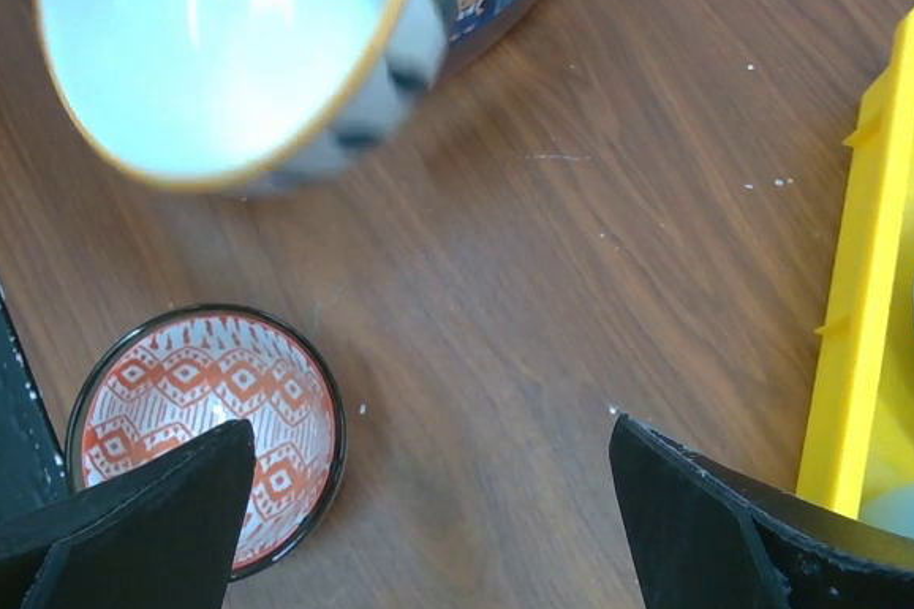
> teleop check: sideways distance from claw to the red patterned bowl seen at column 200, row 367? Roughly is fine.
0.12 meters left
